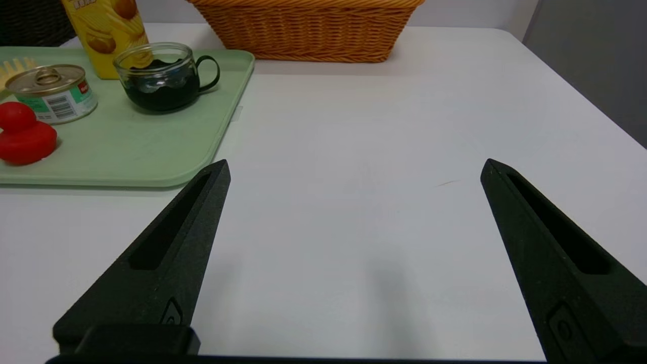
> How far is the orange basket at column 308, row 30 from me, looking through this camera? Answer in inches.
16.1 inches.
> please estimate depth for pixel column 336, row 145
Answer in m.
0.308 meters.
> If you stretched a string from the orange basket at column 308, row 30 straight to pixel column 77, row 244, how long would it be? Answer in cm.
33.5 centimeters.
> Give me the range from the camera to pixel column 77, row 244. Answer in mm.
223 millimeters.
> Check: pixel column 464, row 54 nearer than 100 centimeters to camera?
Yep.
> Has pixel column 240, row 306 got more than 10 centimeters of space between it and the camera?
Yep.
